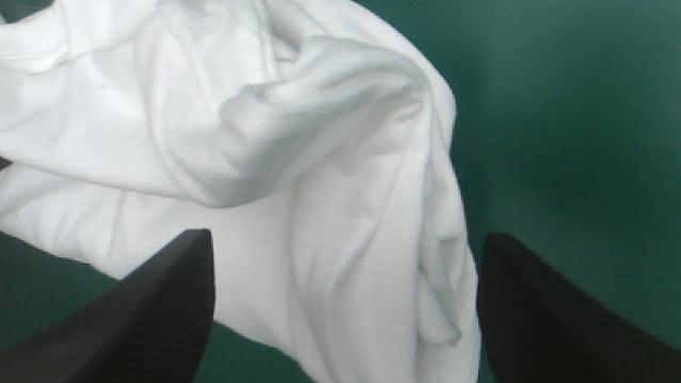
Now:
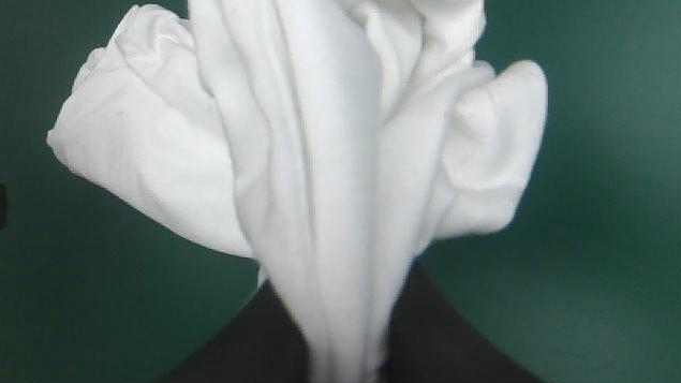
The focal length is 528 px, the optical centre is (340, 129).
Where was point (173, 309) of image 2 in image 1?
out of view
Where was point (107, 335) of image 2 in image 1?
out of view
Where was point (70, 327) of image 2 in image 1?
out of view
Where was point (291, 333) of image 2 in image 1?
on the gripper
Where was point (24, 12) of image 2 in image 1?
out of view
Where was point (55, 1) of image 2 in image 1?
out of view
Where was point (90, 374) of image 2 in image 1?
out of view
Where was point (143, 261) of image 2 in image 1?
out of view
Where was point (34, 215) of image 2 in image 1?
out of view
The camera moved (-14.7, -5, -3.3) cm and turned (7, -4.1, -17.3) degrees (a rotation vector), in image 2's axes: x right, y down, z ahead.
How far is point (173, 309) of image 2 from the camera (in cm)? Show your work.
Match in image 1: out of view, so can't triangulate
Depth: about 36.8 cm
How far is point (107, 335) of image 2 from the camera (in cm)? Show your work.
Match in image 1: out of view, so can't triangulate
Depth: about 39.9 cm
